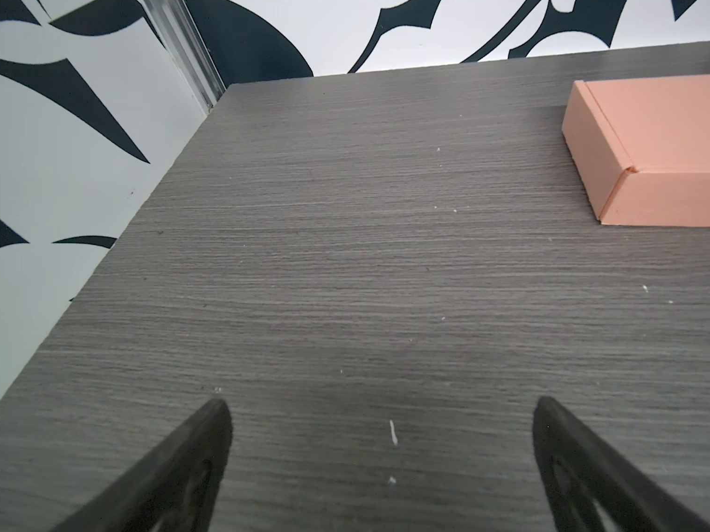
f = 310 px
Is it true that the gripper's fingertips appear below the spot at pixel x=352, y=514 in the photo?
No.
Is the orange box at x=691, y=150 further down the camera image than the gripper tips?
No.
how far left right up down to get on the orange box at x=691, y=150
Right 187 mm, then up 49 mm.
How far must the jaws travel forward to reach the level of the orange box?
About 123 mm.
